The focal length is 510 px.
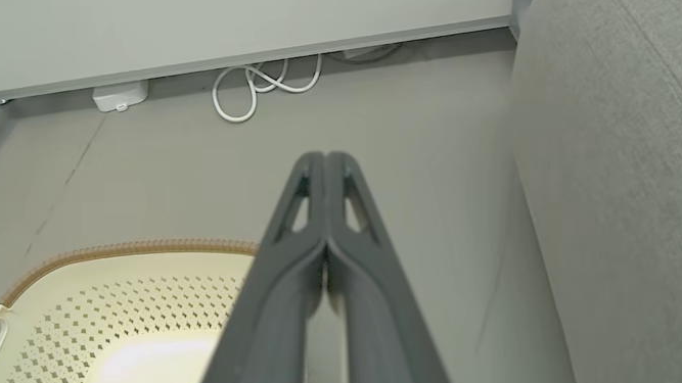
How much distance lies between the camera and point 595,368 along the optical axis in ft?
1.089

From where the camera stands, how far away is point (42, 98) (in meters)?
0.968

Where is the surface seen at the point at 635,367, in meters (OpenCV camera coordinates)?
(0.156, 0.093, 0.275)

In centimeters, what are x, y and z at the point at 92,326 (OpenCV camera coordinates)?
(-27.1, 14.6, 55.0)

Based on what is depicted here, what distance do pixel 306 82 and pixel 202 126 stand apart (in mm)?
193

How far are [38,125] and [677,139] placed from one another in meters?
0.999

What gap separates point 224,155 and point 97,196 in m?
0.204

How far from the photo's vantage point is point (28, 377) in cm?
49.2

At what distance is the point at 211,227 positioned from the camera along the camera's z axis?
2.267 feet

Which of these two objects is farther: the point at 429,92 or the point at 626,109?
the point at 429,92

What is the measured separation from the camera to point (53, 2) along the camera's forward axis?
0.731m

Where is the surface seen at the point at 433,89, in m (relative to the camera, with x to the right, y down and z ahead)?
(0.148, -0.166, 0.801)

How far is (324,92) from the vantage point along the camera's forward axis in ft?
2.757

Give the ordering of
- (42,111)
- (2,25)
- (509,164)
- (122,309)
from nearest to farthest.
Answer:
(122,309) < (509,164) < (2,25) < (42,111)

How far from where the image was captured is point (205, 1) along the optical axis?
0.735 m

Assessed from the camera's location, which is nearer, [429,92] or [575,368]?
[575,368]

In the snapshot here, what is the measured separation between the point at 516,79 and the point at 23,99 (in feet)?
3.129

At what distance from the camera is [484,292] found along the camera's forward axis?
57.3 cm

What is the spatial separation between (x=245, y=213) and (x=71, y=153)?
37.3cm

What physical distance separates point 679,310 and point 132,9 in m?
0.777

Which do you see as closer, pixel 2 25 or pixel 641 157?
pixel 641 157

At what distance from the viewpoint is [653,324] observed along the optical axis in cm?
25.6

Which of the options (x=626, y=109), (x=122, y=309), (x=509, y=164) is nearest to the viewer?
(x=626, y=109)
